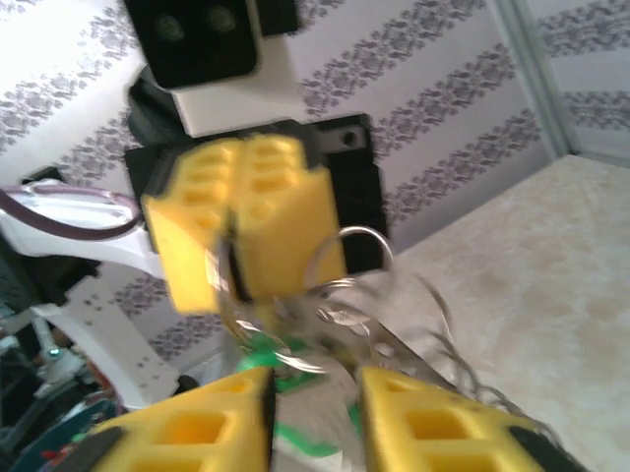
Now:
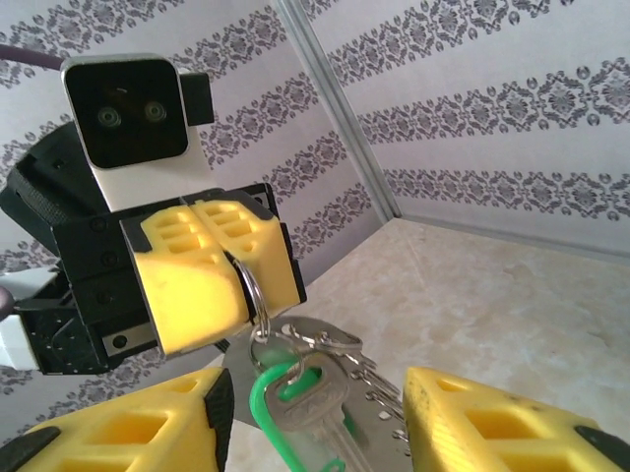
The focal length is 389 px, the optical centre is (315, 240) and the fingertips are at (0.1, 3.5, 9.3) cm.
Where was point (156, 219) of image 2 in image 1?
[199, 155]
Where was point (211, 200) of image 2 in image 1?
[274, 134]
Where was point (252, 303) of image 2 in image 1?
[242, 285]
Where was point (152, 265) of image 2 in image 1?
[156, 215]
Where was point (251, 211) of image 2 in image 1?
[305, 157]
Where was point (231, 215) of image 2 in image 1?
[278, 160]
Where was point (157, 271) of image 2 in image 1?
[160, 225]
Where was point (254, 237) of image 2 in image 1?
[279, 196]
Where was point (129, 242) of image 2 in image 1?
[155, 182]
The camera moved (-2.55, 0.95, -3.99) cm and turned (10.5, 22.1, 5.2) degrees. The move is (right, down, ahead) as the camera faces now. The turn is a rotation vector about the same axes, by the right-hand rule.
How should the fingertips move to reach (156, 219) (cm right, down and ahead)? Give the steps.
In image 1: (199, 155)
Lens distortion: small
Corrected for the turn = (199, 155) rotated by (-10.5, -22.1, -5.2) degrees = (3, 238)
Disparity in x = 3 - 156 = -153 px
Pixels from centre = 3 - 315 = -312 px
Depth = (focal length × move right - pixels from centre × move ahead) / disparity = (389 × (-2.55) - (-312) × (-3.99)) / (-153) = (-991.95 - 1244.88) / (-153) = -2236.83 / (-153) = 14.6 cm
Right of the camera = (x - centre x) × depth / focal length = (156 - 315) × 14.6 / 389 = -6.0 cm
Down from the camera = (y - centre y) × depth / focal length = (219 - 240) × 14.6 / 389 = -0.8 cm
Offset = (right, down, depth) - fingertips = (-6.0, -0.8, 14.6) - (0.1, 3.5, 9.3) = (-6.1, -4.3, 5.3) cm
Between the fingers? no
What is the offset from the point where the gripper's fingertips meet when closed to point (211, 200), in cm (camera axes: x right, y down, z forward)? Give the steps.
In image 1: (274, 134)
Lens distortion: small
Corrected for the turn = (274, 134) rotated by (-10.5, -22.1, -5.2) degrees = (104, 212)
Disparity in x = 104 - 211 = -107 px
Pixels from centre = 104 - 315 = -211 px
Depth = (focal length × move right - pixels from centre × move ahead) / disparity = (389 × (-2.55) - (-211) × (-3.99)) / (-107) = (-991.95 - 841.89) / (-107) = -1833.84 / (-107) = 17.1 cm
Right of the camera = (x - centre x) × depth / focal length = (211 - 315) × 17.1 / 389 = -4.6 cm
Down from the camera = (y - centre y) × depth / focal length = (200 - 240) × 17.1 / 389 = -1.8 cm
Offset = (right, down, depth) - fingertips = (-4.6, -1.8, 17.1) - (0.1, 3.5, 9.3) = (-4.7, -5.3, 7.8) cm
Between the fingers? no
